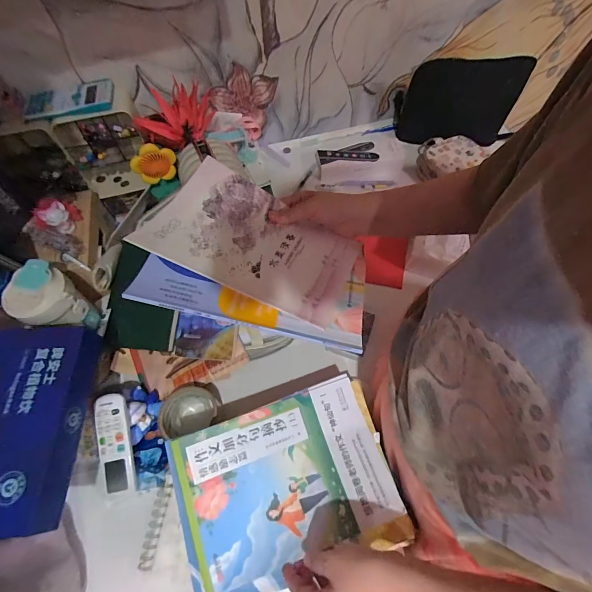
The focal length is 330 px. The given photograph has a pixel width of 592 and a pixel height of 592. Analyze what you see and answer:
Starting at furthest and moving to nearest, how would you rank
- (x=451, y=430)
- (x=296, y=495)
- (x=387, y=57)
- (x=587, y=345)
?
1. (x=387, y=57)
2. (x=296, y=495)
3. (x=451, y=430)
4. (x=587, y=345)

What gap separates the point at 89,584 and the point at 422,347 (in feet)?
1.773

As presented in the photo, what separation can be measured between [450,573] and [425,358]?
19.8 centimetres

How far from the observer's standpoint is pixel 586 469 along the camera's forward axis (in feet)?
0.577

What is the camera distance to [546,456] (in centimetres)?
19.7

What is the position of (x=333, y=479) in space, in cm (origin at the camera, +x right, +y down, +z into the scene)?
(5.0, 24.6, 44.9)

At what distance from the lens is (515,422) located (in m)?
0.222

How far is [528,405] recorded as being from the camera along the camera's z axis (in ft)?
0.687

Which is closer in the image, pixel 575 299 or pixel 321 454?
pixel 575 299

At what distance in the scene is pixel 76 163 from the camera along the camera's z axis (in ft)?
2.180

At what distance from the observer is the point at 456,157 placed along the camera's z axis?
749 millimetres

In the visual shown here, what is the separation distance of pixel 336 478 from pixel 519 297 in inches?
13.73

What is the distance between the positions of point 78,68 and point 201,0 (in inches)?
10.10

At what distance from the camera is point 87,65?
608 millimetres

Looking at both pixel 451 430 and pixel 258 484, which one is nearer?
pixel 451 430

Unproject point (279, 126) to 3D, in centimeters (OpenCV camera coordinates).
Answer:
(-3.9, -41.0, 80.9)

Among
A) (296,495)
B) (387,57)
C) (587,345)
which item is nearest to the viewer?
(587,345)

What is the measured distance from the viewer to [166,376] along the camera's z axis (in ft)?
1.867

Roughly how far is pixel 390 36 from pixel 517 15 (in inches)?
11.78

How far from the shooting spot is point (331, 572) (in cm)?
33.2

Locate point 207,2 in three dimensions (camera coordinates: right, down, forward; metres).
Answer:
(-0.148, -0.490, 0.560)

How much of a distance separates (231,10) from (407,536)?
0.864 metres

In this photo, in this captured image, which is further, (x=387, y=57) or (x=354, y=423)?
(x=387, y=57)
